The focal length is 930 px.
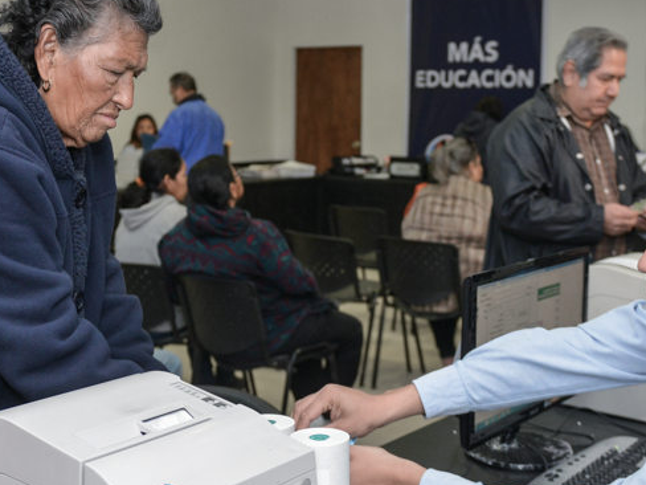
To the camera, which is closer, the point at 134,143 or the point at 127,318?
the point at 127,318

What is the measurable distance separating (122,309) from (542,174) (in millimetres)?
1624

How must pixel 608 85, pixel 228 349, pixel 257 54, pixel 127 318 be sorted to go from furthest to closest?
pixel 257 54
pixel 228 349
pixel 608 85
pixel 127 318

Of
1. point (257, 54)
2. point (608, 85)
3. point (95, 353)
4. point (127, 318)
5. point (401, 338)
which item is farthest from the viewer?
point (257, 54)

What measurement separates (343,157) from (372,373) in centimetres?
405

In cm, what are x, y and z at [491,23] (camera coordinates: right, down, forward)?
(144, -187, 771)

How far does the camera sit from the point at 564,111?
114 inches

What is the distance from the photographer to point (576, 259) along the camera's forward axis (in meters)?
2.03

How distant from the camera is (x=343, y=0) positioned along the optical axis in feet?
28.7

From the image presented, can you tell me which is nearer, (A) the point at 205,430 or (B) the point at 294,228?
(A) the point at 205,430

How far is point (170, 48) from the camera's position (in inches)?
317

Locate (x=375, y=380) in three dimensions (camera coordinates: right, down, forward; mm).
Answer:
(257, 663, 4524)

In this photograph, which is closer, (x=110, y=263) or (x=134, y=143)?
(x=110, y=263)

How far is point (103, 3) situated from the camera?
1362 mm

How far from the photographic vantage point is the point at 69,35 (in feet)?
4.47

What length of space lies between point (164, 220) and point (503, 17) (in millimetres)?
4607

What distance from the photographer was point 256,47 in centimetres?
903

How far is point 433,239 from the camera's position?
455 cm

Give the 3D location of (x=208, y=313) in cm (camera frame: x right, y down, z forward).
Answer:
(-41, 25, 347)

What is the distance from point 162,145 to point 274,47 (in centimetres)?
312

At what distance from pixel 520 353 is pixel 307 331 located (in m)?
1.97

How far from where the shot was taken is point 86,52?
1.37 meters

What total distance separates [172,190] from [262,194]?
3027 millimetres
